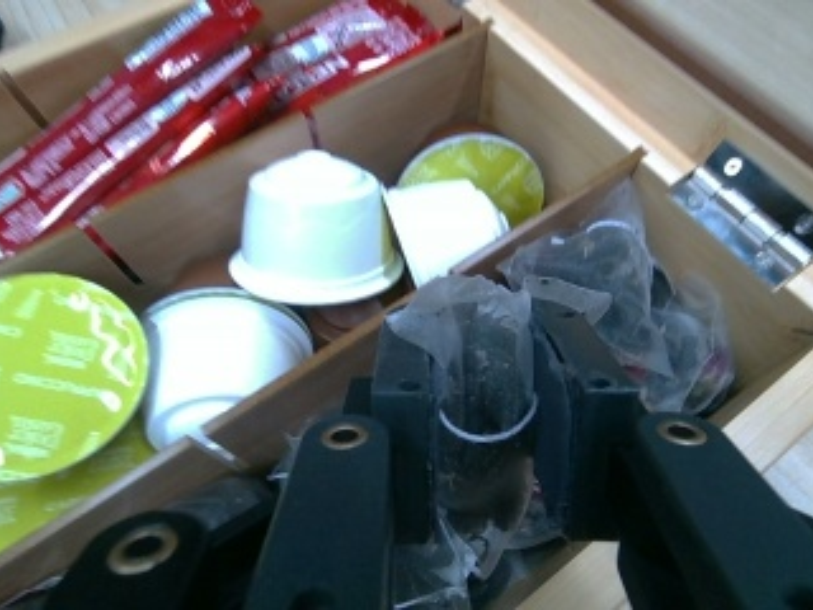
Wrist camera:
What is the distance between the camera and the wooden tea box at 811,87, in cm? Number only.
27.4
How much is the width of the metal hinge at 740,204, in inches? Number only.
0.8
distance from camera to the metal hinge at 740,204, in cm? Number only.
15.1
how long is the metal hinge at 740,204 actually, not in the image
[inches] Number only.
1.5
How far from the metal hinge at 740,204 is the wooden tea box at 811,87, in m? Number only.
0.181
